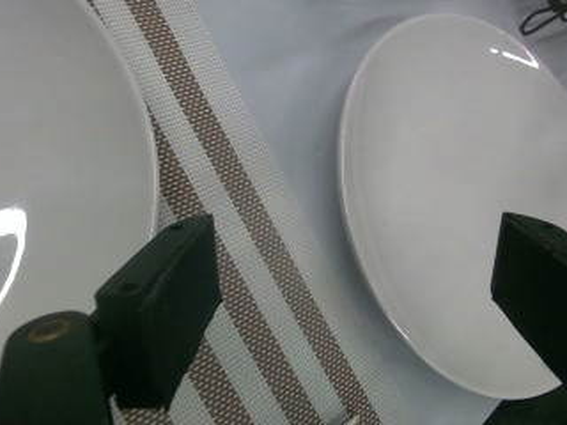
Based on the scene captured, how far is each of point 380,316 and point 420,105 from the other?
112 millimetres

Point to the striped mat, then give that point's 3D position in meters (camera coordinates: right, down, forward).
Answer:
(236, 266), at (-0.018, 0.022, 0.156)

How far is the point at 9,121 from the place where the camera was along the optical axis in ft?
0.444

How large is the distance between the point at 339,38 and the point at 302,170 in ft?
0.259

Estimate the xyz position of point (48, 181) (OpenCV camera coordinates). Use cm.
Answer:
(-7.8, -1.0, 13.5)

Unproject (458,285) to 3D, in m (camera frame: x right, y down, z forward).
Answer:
(0.089, 0.038, 0.188)

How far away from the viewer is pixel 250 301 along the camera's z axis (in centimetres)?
15.6

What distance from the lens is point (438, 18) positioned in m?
0.199

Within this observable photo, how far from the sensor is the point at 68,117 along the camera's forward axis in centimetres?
13.8

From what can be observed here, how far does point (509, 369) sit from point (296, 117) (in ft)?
0.520

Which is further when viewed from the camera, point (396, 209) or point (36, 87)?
point (396, 209)

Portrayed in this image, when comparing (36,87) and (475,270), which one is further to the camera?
(475,270)

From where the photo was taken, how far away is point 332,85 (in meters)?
0.192

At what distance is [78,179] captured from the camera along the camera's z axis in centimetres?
13.6

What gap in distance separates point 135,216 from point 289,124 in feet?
0.267

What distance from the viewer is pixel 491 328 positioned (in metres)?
0.186

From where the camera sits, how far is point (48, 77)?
138mm

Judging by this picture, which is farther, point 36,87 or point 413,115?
point 413,115
